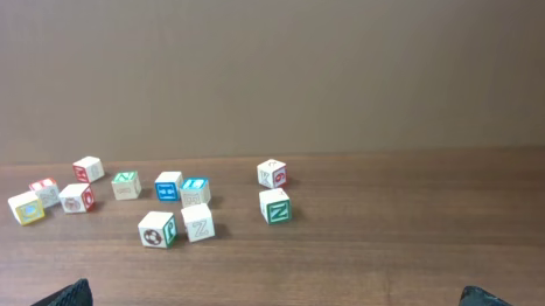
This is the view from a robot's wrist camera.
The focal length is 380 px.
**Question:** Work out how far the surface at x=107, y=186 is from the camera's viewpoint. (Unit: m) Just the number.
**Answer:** 0.580

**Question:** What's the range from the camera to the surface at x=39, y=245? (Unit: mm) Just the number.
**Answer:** 447

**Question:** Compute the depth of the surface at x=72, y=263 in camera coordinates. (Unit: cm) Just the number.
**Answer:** 41.1

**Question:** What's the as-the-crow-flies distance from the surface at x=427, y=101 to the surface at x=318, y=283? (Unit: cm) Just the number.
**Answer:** 36.4

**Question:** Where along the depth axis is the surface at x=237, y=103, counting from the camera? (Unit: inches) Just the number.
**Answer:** 24.2

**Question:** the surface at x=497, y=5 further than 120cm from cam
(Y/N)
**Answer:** N

